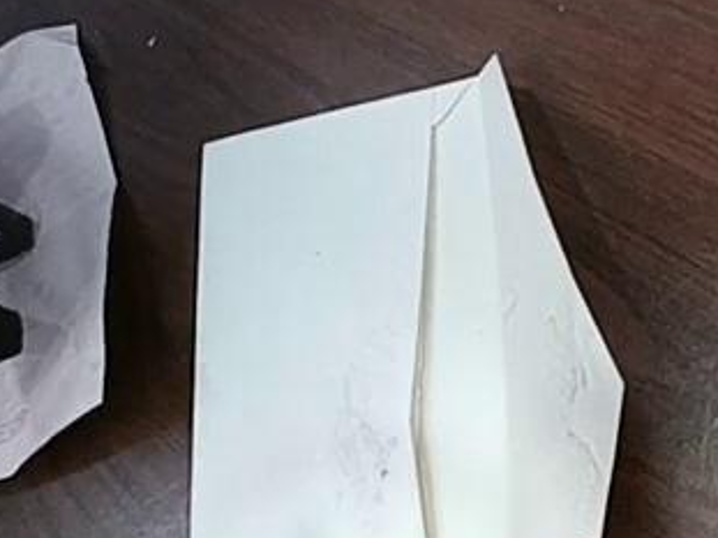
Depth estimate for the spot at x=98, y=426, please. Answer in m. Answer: 0.288 m
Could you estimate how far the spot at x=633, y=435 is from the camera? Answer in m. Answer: 0.211 m
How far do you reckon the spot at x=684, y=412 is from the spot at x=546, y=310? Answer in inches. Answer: 2.0 in
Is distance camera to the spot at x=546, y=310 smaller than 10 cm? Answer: No
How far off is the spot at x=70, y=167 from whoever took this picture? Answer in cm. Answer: 32.6 cm
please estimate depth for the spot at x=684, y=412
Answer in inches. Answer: 8.1 in
